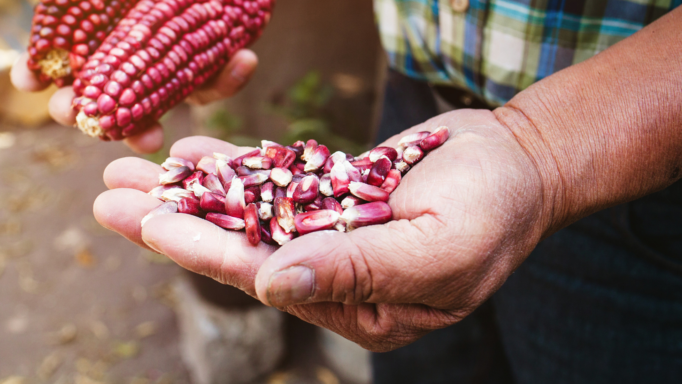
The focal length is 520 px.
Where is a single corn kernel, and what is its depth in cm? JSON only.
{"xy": [367, 214], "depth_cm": 19.5}
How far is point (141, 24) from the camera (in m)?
0.268
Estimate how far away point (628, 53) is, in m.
0.200
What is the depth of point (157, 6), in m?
0.278
